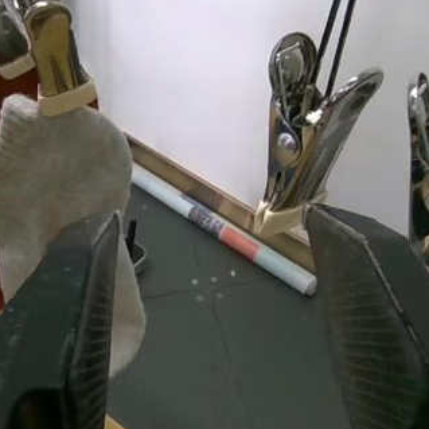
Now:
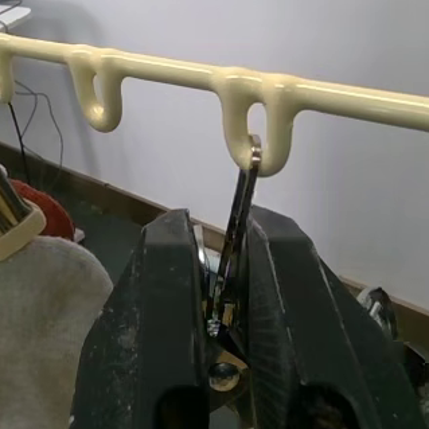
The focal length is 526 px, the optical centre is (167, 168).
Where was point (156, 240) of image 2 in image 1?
on the gripper
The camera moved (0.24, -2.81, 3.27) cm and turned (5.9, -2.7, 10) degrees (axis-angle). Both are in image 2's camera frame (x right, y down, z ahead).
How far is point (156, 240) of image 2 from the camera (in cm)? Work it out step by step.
Match in image 1: it moves with the camera, so can't triangulate
Depth by eye ≈ 8.2 cm
